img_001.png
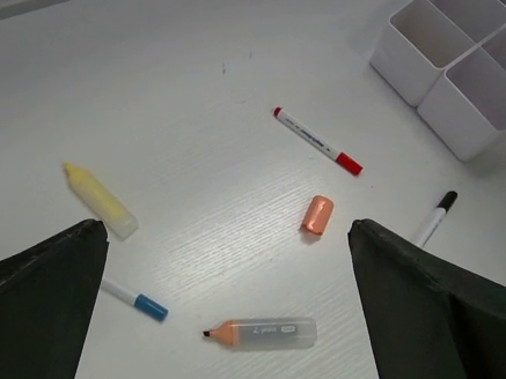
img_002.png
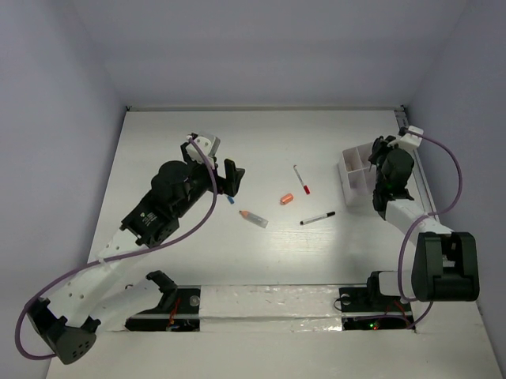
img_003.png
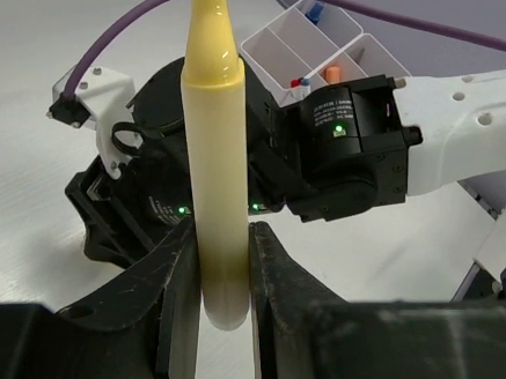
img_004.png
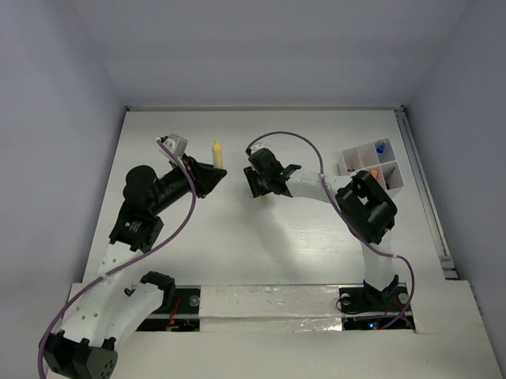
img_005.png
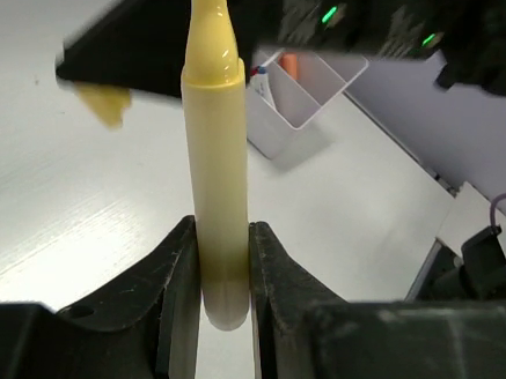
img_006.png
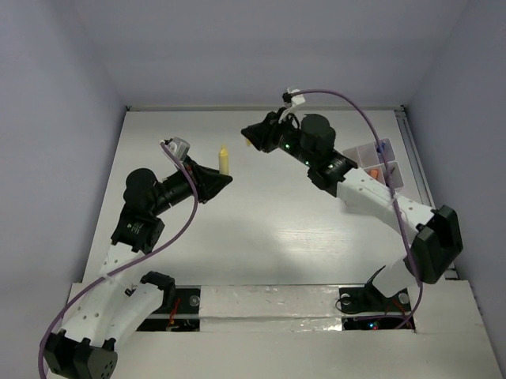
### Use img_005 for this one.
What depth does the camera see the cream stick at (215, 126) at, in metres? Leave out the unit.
0.105

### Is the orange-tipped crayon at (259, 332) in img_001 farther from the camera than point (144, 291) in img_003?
Yes

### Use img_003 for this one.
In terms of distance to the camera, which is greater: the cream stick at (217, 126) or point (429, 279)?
point (429, 279)

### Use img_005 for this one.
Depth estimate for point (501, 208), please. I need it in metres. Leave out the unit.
0.823

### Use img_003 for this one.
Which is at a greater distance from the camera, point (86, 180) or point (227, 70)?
point (86, 180)

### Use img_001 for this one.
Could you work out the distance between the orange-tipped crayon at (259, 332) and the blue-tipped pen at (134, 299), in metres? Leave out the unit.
0.115

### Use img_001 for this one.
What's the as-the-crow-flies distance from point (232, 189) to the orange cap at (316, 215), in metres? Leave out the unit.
0.092

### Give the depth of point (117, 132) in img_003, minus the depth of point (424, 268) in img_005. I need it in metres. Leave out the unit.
-0.336

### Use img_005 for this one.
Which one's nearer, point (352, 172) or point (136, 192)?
point (136, 192)

